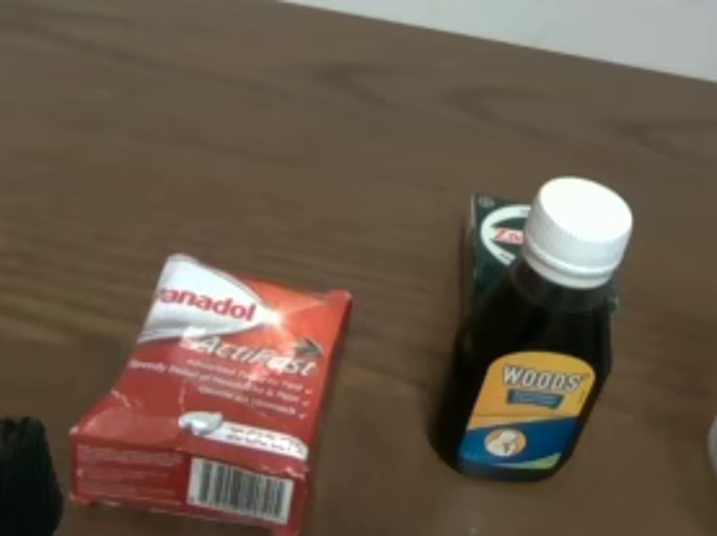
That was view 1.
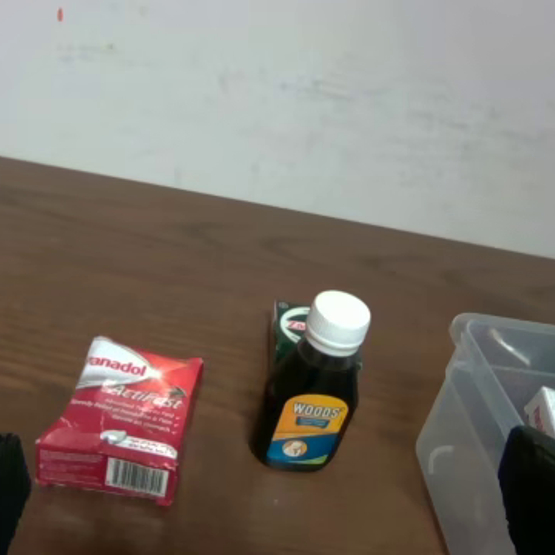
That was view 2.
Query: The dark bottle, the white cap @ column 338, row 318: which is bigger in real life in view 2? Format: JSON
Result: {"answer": "dark bottle"}
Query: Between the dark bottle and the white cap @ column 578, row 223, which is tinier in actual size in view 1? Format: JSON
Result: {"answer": "white cap"}
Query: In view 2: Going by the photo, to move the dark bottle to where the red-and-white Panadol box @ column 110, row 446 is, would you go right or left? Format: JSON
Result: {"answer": "left"}
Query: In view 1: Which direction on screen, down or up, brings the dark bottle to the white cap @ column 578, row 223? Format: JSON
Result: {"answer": "up"}
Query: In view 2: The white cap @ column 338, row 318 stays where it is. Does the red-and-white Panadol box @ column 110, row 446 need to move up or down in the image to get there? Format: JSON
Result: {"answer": "up"}
